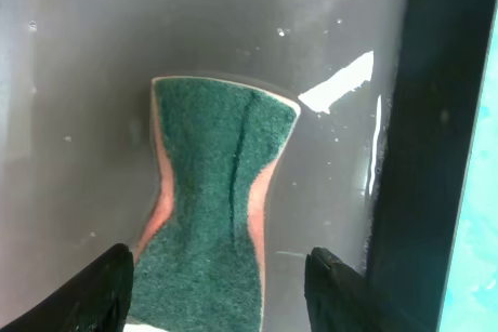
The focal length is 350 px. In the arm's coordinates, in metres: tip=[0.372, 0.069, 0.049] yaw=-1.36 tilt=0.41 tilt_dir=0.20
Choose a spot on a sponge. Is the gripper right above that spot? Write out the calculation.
Sponge: pixel (213, 191)
Where the gripper would land: (216, 247)
Gap right in the image: about -0.002 m
Gap up in the image: about 0.017 m
Image right, in the arm's axes = (cos(yaw), sin(yaw)) = (cos(-1.36), sin(-1.36)) = (0.209, -0.978)
Image up, in the arm's axes = (-sin(yaw), cos(yaw)) = (0.978, 0.209)
Move = gap right * image right + gap up * image up = -0.002 * (0.209, -0.978) + 0.017 * (0.978, 0.209) = (0.016, 0.006) m
Goal = tip + move = (0.372, 0.069) + (0.016, 0.006) = (0.388, 0.075) m
Distance to move = sqrt(0.016^2 + 0.006^2) = 0.017 m
Lined up (within 0.02 m)? 0.017 < 0.02, so yes
